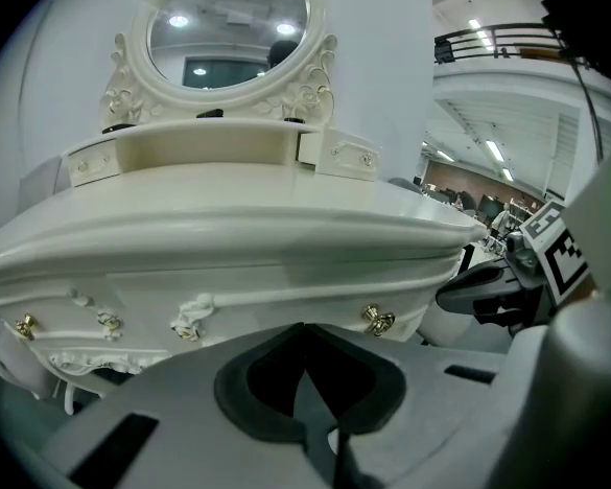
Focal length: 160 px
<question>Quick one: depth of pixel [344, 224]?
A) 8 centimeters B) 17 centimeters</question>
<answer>A) 8 centimeters</answer>
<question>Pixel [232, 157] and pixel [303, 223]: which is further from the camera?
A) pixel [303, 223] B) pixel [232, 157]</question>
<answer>B) pixel [232, 157]</answer>
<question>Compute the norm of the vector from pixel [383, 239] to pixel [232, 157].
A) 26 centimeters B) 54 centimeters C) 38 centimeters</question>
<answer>C) 38 centimeters</answer>
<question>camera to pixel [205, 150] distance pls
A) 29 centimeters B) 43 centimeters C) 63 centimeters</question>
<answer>A) 29 centimeters</answer>
